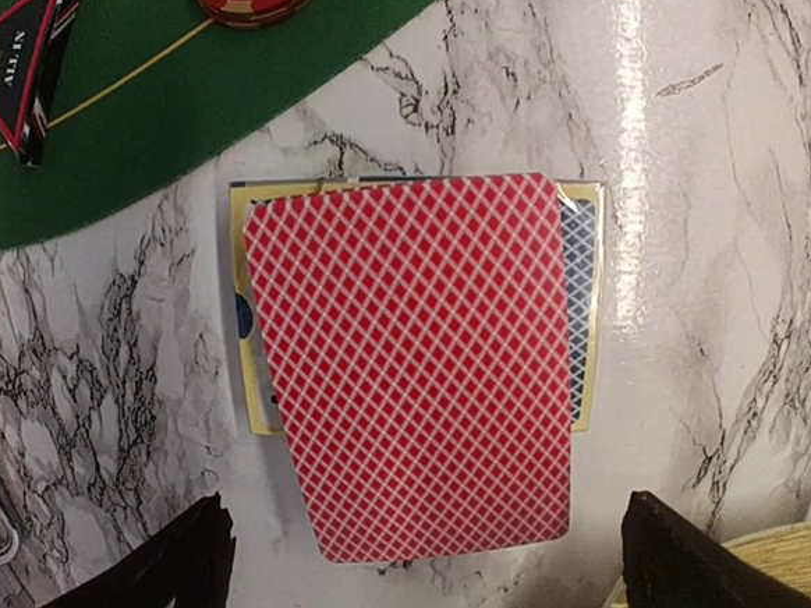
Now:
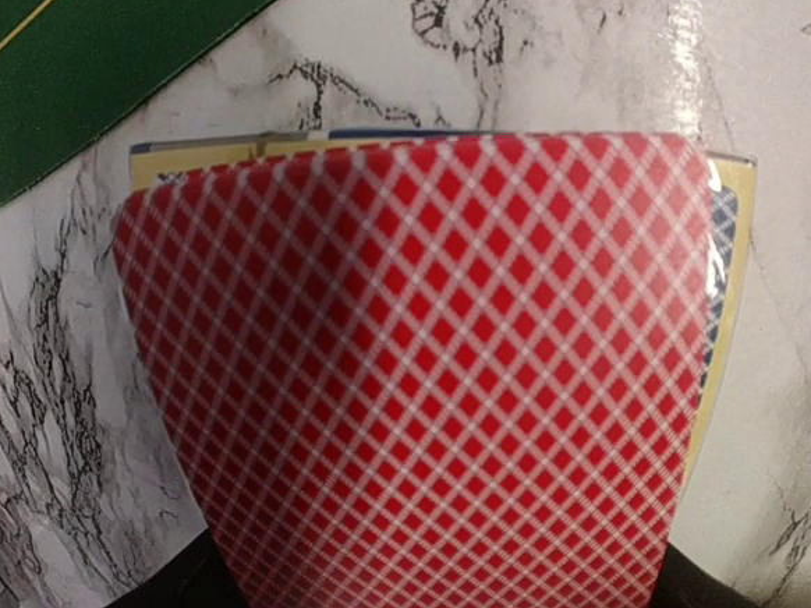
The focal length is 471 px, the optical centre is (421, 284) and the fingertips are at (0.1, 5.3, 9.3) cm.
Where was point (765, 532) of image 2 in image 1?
[683, 464]
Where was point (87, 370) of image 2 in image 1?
[152, 352]
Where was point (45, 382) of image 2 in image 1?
[109, 367]
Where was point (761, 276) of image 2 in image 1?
[637, 261]
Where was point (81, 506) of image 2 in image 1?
[125, 480]
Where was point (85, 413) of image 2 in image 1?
[145, 390]
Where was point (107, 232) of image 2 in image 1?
[184, 244]
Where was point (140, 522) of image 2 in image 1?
[181, 485]
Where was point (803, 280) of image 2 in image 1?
[671, 263]
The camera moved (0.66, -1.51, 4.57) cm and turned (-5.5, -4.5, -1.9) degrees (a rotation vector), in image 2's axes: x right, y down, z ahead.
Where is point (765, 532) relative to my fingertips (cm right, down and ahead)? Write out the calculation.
Same point in image 1: (683, 464)
Lens distortion: too large to triangulate
Depth: about 9.4 cm
Right of the camera: about 9.6 cm
Down from the camera: about 6.9 cm
Offset = (right, down, depth) - fingertips = (9.6, 6.9, 9.4) - (0.1, 5.3, 9.3) = (9.5, 1.6, 0.1) cm
Between the fingers? no
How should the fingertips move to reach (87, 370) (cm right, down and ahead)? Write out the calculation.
Same point in image 1: (152, 352)
Lens distortion: too large to triangulate
Depth: about 9.4 cm
Right of the camera: about -8.2 cm
Down from the camera: about 2.1 cm
Offset = (right, down, depth) - fingertips = (-8.2, 2.1, 9.4) - (0.1, 5.3, 9.3) = (-8.3, -3.2, 0.1) cm
Between the fingers? no
